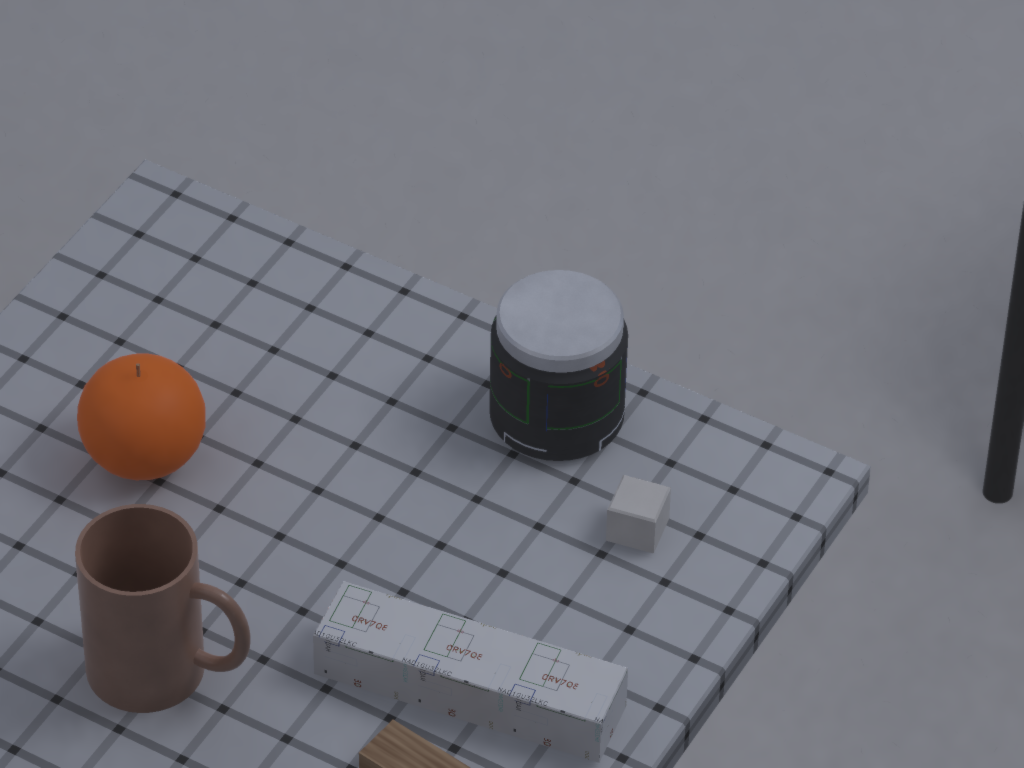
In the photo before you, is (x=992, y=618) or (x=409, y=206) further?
(x=409, y=206)

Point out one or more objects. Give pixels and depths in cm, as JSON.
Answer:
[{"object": "mug", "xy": [147, 609], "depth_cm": 253.4}, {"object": "jar", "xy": [558, 366], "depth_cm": 268.8}]

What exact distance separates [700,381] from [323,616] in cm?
138.5

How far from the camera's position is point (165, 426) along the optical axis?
268.8 centimetres

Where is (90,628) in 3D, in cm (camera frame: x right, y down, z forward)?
(-25.7, 14.9, 256.7)

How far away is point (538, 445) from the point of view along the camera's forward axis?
2739 mm

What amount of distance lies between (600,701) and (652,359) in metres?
1.428

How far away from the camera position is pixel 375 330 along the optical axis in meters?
2.836

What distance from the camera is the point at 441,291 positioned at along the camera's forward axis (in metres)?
2.862

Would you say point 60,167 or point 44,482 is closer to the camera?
point 44,482

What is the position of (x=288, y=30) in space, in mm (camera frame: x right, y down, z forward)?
(-228, -361, 4289)

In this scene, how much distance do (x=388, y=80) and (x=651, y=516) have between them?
1.622 meters

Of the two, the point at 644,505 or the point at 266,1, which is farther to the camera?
the point at 266,1

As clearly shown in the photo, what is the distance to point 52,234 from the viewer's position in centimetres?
407.9

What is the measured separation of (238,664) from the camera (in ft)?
8.472

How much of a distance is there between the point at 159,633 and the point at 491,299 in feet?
4.934

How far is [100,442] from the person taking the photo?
2695mm

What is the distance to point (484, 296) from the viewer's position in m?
4.029
